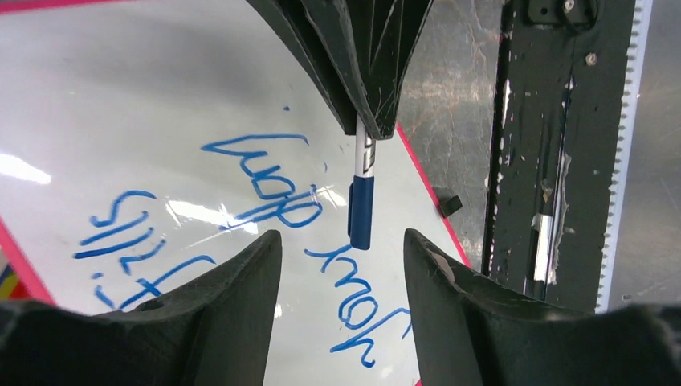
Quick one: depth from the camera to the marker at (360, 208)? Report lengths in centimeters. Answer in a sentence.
It's about 18 cm away.

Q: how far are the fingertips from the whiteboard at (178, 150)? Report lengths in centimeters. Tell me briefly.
approx 13 cm

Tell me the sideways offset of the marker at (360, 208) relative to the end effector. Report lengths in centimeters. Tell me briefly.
Around 1 cm right.

